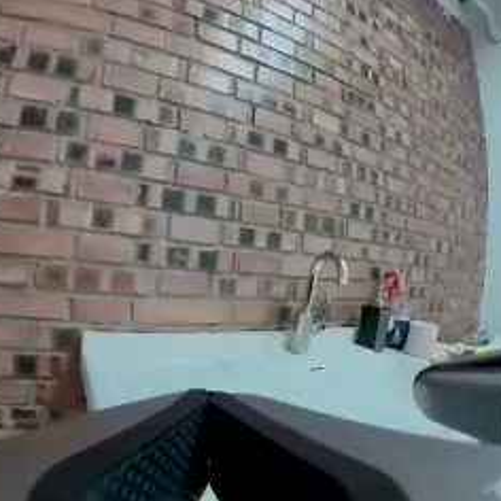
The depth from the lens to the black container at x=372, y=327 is 82.0 centimeters.
